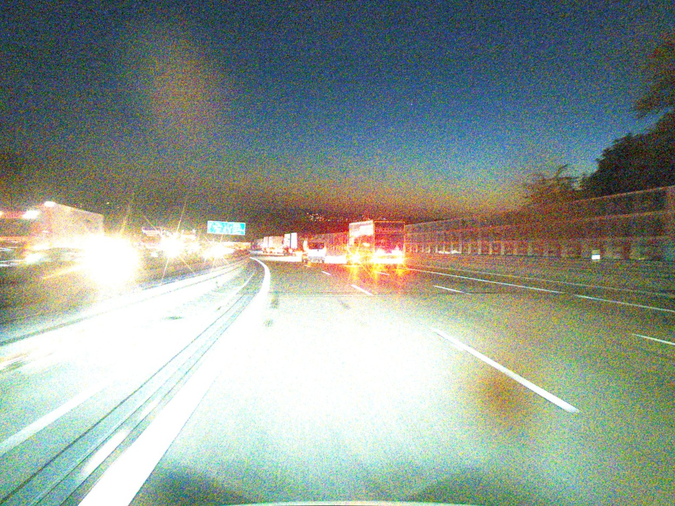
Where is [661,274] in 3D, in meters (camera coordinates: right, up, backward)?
(12.49, -0.80, -26.53)

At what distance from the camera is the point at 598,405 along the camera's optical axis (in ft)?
23.2

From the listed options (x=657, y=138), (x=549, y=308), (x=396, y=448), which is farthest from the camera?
(x=657, y=138)

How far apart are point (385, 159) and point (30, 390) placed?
47545mm

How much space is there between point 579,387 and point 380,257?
45.4m

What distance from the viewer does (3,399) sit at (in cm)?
634

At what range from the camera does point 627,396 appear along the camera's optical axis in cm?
752

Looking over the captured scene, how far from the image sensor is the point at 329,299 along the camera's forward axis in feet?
77.2

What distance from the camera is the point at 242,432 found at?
596cm

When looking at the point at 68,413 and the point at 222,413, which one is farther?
the point at 222,413

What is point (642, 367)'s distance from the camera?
9.44 metres

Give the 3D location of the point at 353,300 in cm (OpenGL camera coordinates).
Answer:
(53, -152, -2301)

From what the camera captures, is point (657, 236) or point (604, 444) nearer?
point (604, 444)

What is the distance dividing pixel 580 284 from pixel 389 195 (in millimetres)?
22881

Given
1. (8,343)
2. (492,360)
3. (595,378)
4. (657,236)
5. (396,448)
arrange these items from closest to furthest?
(396,448)
(8,343)
(595,378)
(492,360)
(657,236)

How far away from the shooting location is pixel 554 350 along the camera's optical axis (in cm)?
1115

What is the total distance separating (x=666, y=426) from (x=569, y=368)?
3.11 m

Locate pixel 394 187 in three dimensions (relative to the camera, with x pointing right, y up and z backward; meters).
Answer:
(4.42, 4.94, -53.46)

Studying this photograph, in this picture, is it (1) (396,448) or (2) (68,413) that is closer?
(1) (396,448)

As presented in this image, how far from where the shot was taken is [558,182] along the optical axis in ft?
175

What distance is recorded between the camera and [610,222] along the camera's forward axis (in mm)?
32867

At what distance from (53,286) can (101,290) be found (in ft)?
6.96

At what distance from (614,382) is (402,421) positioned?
3.42m
